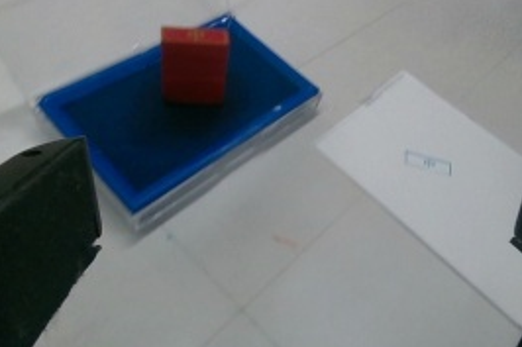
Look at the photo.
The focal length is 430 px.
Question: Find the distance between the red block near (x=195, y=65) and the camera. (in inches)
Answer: about 8.3 in

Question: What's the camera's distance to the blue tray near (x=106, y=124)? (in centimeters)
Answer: about 21.7 cm

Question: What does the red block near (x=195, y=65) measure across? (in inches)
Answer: about 1.2 in

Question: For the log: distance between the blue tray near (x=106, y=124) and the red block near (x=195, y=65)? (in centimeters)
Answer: about 5.5 cm

